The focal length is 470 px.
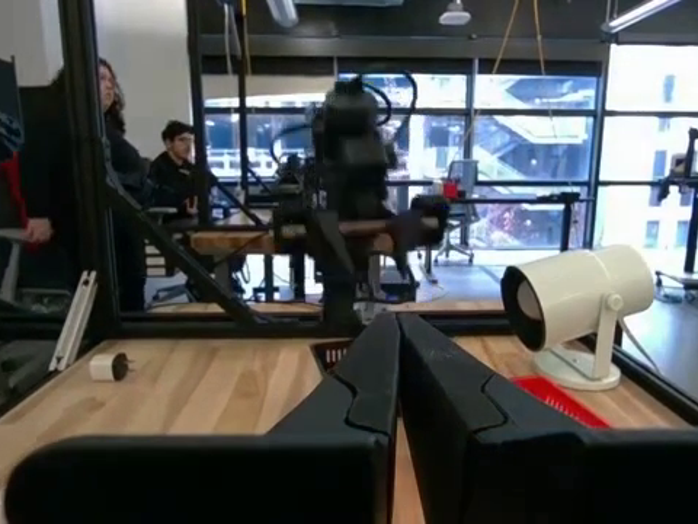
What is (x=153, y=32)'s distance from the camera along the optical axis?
337.7 cm

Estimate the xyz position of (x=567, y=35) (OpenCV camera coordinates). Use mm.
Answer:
(1849, -1909, 3915)

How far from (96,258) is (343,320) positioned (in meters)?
0.377

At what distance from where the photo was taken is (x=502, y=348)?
27.03 inches

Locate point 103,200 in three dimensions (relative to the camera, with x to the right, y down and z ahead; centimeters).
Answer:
(-35.4, -8.9, 68.9)

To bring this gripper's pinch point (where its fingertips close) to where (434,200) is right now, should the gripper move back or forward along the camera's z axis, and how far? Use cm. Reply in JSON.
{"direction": "forward", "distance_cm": 39.8}

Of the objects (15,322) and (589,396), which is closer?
(589,396)

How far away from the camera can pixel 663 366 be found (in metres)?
2.463

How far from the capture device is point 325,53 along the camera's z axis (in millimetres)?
3875

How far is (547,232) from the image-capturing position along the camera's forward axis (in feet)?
13.792

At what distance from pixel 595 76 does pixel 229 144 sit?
123.69 inches

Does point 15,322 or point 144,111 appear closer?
point 15,322

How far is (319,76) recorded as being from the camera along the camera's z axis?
387.2cm

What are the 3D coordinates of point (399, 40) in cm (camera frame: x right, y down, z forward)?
(41.4, -182.4, 386.1)

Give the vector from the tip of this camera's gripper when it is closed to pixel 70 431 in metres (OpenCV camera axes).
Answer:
(-0.293, 0.153, 0.371)

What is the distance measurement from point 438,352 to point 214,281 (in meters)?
0.672

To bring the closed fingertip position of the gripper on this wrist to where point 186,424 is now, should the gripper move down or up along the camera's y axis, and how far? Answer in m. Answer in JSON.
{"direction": "down", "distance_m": 0.149}

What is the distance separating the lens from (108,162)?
2.279 ft

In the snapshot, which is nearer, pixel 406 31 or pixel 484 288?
pixel 484 288

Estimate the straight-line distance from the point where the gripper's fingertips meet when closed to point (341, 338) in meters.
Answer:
0.624

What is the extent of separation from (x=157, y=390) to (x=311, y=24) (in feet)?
12.686

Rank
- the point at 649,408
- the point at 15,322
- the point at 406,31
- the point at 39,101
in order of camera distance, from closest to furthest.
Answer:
the point at 649,408, the point at 15,322, the point at 39,101, the point at 406,31

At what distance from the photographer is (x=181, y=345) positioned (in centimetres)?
70.3

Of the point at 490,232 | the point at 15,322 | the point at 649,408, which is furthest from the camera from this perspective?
the point at 490,232

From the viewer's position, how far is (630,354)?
602mm

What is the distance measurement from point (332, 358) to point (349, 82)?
0.321 meters

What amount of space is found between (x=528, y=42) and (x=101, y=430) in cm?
438.8
